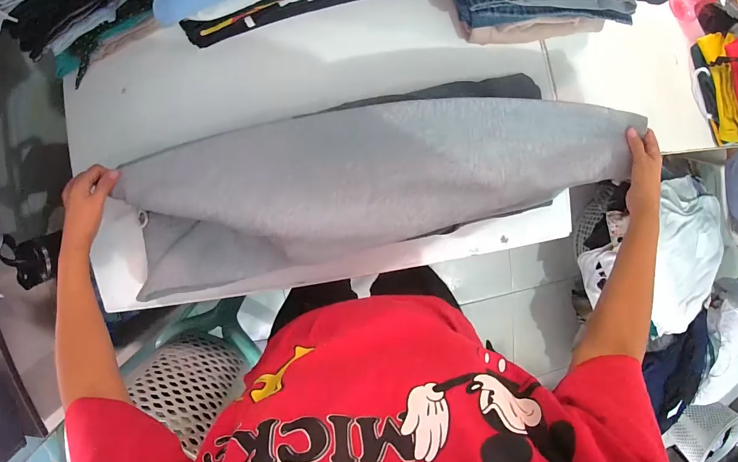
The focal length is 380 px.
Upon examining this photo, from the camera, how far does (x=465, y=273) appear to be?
1.282 m

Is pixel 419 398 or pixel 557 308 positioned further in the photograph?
pixel 557 308

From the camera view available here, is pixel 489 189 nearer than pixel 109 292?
Yes

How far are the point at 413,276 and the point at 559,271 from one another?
0.799 m

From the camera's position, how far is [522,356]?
4.374 ft

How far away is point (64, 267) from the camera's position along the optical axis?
329mm

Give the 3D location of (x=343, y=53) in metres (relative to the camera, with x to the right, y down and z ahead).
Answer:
(-0.032, -0.247, 0.490)

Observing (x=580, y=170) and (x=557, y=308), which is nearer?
(x=580, y=170)

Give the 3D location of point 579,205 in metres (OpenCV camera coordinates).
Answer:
(0.732, -0.090, 1.179)

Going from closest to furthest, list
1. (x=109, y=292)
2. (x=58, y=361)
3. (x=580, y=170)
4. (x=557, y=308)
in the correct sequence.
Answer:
1. (x=58, y=361)
2. (x=580, y=170)
3. (x=109, y=292)
4. (x=557, y=308)

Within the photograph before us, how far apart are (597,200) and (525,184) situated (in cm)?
82.8

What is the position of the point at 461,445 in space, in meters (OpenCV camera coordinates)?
(0.068, 0.148, 0.232)

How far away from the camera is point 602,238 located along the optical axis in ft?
3.159

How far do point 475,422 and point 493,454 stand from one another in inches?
1.23

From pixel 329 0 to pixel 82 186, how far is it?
1.341 ft

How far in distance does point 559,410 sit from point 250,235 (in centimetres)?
38.1

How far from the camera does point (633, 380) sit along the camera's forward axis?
0.270 metres

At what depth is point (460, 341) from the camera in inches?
14.07

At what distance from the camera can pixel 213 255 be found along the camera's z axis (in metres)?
0.478

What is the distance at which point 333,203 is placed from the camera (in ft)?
1.476

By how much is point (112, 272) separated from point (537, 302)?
4.309 feet

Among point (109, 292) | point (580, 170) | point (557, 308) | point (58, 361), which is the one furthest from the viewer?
point (557, 308)

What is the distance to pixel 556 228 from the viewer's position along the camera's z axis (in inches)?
21.82
